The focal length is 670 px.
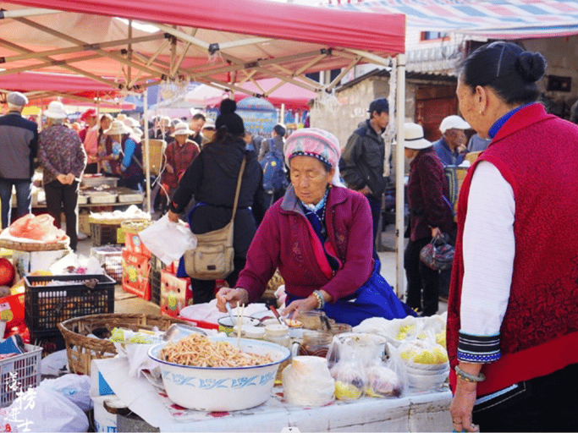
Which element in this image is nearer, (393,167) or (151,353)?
(151,353)

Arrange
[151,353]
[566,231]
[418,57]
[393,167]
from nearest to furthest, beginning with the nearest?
[566,231], [151,353], [393,167], [418,57]

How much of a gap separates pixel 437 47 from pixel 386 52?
39.4 ft

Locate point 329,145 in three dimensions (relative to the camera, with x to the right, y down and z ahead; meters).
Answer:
(0.20, -0.35, 3.27)

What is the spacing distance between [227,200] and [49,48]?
3.80m

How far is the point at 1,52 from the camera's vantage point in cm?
768

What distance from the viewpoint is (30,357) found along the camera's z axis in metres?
4.21

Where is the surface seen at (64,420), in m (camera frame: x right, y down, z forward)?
(-1.09, 0.99, 3.22)

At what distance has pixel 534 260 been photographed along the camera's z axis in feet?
5.95

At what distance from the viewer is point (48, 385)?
3.52m

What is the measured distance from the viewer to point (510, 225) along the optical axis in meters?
1.80

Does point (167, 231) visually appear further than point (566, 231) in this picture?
Yes

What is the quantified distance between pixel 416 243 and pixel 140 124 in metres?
16.0

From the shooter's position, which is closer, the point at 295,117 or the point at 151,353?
the point at 151,353

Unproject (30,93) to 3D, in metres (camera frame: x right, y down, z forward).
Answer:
(-4.71, -2.24, 12.07)

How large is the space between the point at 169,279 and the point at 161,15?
2.96 metres

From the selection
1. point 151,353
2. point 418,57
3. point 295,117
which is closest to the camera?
point 151,353

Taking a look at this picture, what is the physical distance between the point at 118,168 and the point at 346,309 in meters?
9.84

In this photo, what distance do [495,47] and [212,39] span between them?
19.6 feet

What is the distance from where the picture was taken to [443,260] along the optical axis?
19.2 ft

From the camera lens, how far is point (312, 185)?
3257 millimetres

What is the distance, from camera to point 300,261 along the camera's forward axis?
3.27m

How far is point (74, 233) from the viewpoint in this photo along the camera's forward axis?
30.4 feet
